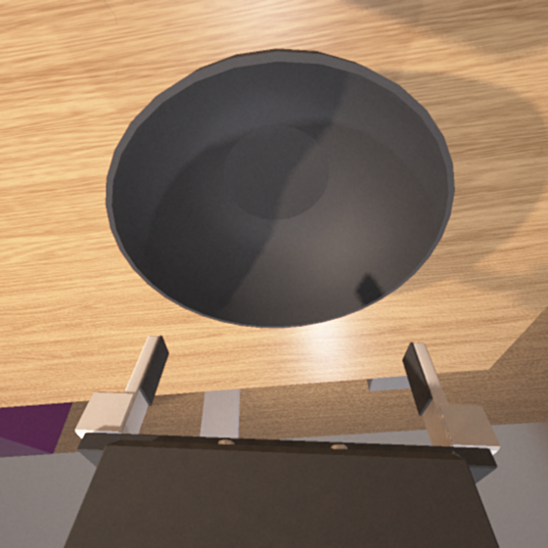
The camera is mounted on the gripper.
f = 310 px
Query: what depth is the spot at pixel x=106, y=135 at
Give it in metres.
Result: About 0.202 m.
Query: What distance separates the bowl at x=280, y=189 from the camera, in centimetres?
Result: Maybe 23.2 cm.
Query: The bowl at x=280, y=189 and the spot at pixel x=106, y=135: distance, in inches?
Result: Roughly 4.7 in in a straight line.
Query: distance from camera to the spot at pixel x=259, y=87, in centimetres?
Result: I'd say 16.6 cm.
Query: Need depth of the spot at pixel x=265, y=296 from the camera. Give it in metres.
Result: Estimated at 0.260 m.
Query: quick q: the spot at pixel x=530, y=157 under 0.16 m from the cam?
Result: No.
